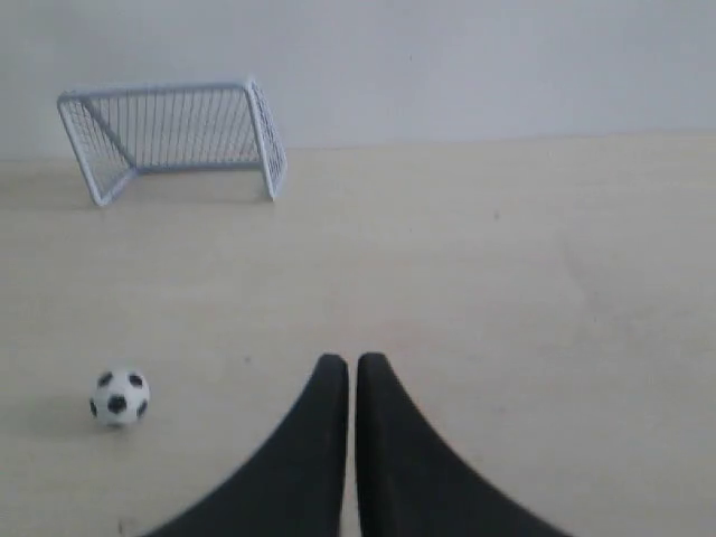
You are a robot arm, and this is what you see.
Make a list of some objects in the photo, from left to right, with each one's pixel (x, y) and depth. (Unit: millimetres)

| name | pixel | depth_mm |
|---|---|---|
| white toy soccer goal | [116, 135] | 652 |
| black and white ball | [121, 397] | 342 |

